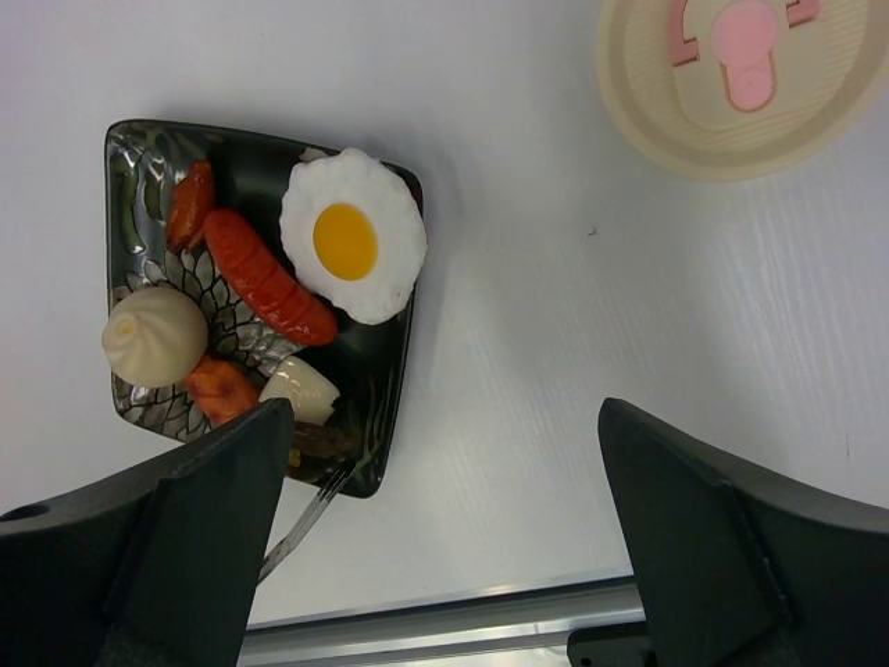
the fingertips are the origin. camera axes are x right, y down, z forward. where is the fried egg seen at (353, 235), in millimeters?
(-47, -72, 124)
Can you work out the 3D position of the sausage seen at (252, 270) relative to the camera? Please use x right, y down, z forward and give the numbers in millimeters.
(-105, -37, 289)
